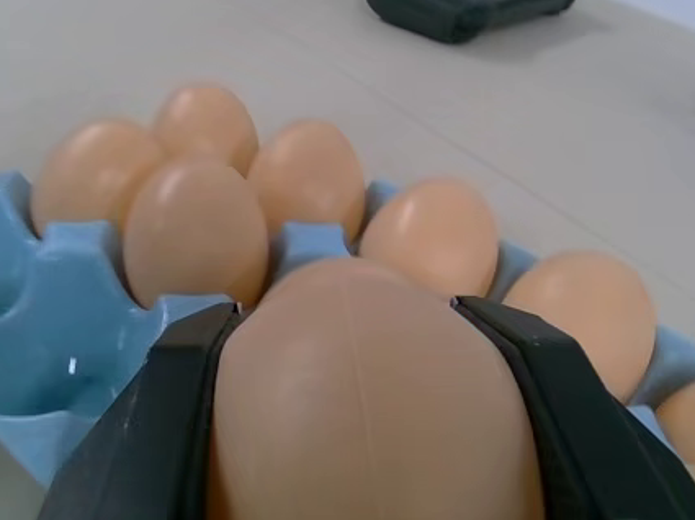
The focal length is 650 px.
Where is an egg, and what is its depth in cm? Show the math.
Position in the image: (591, 295)
Opposite edges: (540, 262), (650, 355)
Apparent size = √((650 − 540)² + (355 − 262)²) = 144 px
True size ≈ 4.1 cm
Depth = focal length × true size ÷ apparent size = 650 × 4.1 ÷ 144 = 18.5 cm
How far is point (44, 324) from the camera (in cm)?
17.3
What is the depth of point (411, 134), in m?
0.355
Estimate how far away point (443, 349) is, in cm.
7.0
